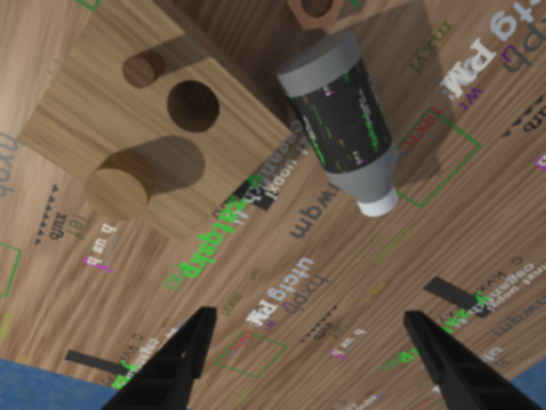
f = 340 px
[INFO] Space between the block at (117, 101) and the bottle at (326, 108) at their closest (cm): 0.6
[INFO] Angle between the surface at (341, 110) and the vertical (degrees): 89
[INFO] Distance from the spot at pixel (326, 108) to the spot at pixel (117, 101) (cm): 12.4
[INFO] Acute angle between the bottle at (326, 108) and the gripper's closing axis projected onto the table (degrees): 62
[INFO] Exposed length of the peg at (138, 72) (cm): 2.6
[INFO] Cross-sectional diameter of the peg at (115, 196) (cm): 3.6
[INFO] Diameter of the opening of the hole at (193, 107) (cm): 3.1
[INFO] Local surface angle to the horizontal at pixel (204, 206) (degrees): 0
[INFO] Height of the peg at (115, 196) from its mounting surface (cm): 2.7
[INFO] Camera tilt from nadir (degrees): 31
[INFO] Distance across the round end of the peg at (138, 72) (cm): 1.5
